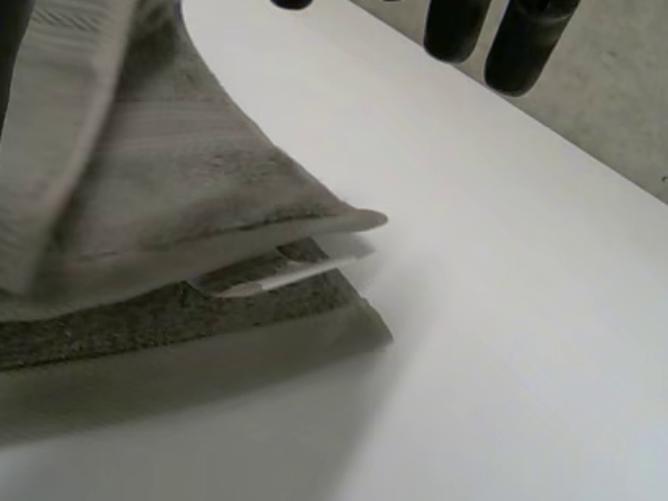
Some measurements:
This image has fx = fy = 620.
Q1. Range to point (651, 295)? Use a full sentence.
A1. Seen from the camera, point (651, 295) lies at a depth of 479 mm.

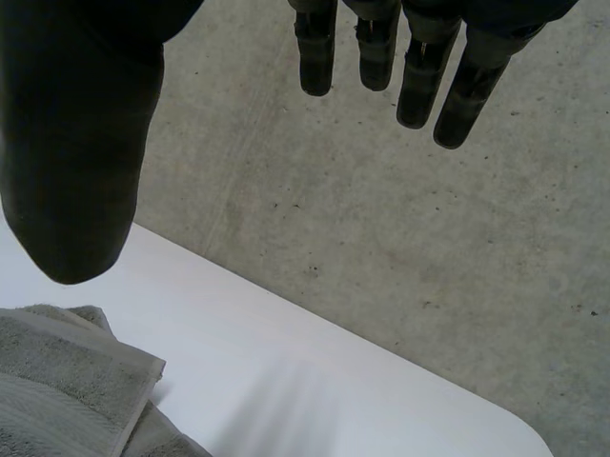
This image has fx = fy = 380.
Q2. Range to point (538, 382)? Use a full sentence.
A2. Seen from the camera, point (538, 382) lies at a depth of 615 mm.

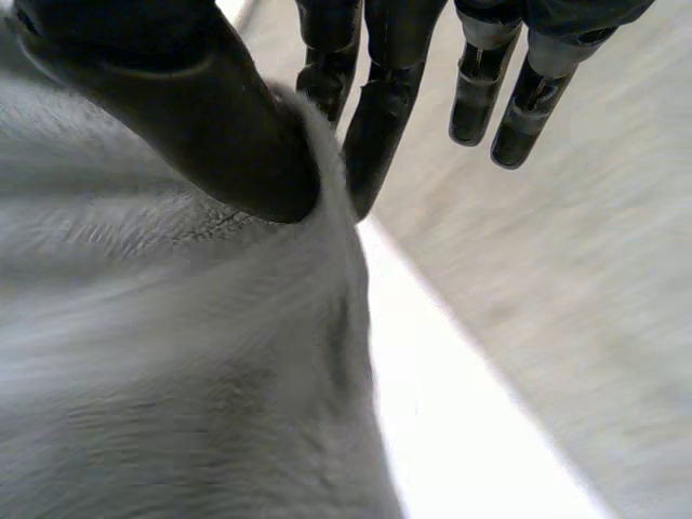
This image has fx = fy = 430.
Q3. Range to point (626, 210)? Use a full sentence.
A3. Seen from the camera, point (626, 210) lies at a depth of 503 mm.

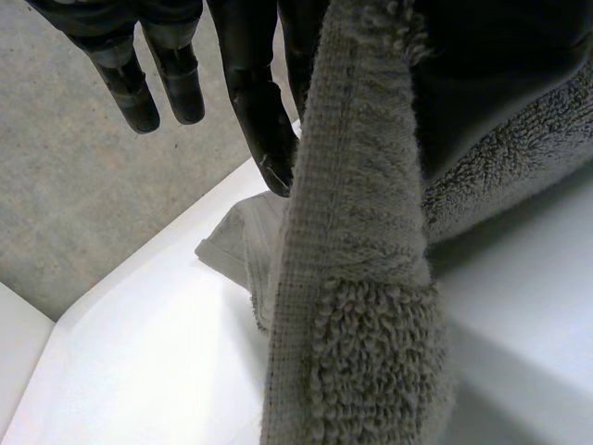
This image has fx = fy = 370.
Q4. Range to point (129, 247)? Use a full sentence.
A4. Seen from the camera, point (129, 247) lies at a depth of 658 mm.

